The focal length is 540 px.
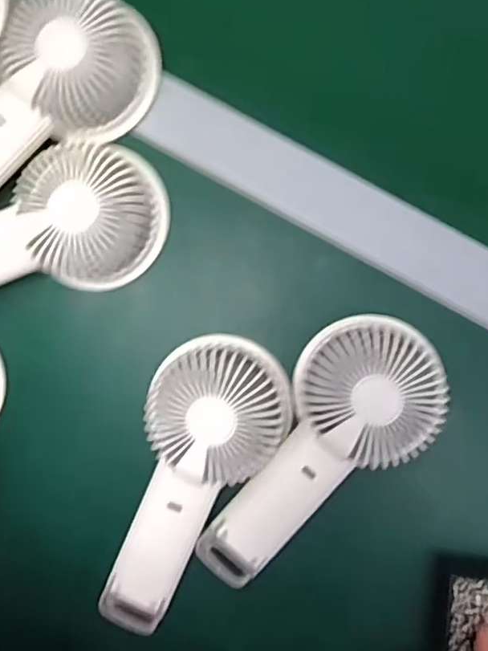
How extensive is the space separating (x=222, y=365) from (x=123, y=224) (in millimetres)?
100

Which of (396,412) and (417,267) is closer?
(396,412)

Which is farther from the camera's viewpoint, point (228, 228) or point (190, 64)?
point (190, 64)

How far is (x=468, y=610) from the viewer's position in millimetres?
323

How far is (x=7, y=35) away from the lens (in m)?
0.308

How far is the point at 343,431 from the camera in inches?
11.98

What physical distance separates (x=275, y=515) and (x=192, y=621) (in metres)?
0.111

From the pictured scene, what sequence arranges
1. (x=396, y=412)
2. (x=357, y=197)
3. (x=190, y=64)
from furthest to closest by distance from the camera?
(x=190, y=64) > (x=357, y=197) > (x=396, y=412)

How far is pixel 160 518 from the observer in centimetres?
31.8

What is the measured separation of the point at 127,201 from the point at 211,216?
56 mm

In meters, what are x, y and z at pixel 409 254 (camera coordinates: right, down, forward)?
(0.102, -0.044, 0.331)

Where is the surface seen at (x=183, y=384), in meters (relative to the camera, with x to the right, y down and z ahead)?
(-0.035, 0.033, 0.309)

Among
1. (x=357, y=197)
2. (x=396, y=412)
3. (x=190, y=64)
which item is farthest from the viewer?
(x=190, y=64)

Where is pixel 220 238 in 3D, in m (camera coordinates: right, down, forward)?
(-0.015, -0.056, 0.343)

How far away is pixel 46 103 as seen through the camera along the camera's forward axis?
31.0 centimetres

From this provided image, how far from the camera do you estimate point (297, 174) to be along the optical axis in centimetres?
33.0

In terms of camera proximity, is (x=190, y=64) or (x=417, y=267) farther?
(x=190, y=64)

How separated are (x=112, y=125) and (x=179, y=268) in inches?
3.85

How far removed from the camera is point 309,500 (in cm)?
31.6

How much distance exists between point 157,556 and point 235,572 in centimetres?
4.8

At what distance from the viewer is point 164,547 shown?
32.0 cm

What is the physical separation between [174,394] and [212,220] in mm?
113

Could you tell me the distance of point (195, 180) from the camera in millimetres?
340
